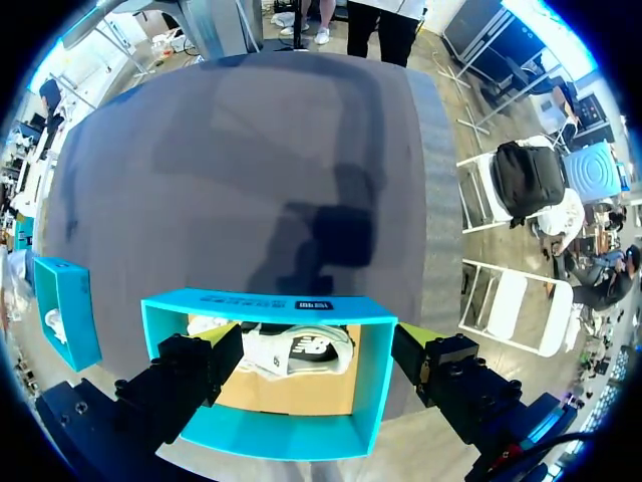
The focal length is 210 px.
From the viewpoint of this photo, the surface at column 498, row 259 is 128.4cm away.
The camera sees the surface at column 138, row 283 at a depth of 35.4cm.
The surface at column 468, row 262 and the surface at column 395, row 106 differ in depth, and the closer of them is the surface at column 395, row 106.
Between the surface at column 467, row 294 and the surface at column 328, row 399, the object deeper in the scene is the surface at column 467, row 294.
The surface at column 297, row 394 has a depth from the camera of 36.7cm.
